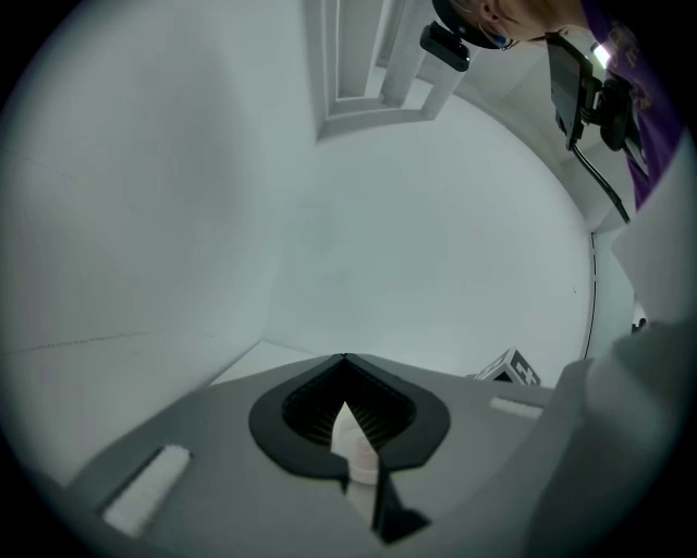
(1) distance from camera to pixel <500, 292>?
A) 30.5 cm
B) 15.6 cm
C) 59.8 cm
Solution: C) 59.8 cm
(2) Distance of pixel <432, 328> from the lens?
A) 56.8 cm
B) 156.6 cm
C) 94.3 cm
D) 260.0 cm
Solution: A) 56.8 cm
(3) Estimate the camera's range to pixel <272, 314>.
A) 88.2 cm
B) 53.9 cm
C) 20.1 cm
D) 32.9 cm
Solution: B) 53.9 cm
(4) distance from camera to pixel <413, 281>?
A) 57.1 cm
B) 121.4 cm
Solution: A) 57.1 cm
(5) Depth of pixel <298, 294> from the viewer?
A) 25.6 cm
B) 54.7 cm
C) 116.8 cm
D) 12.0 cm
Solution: B) 54.7 cm
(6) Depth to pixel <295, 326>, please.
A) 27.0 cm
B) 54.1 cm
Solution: B) 54.1 cm
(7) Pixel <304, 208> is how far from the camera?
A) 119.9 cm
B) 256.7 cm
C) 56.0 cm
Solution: C) 56.0 cm
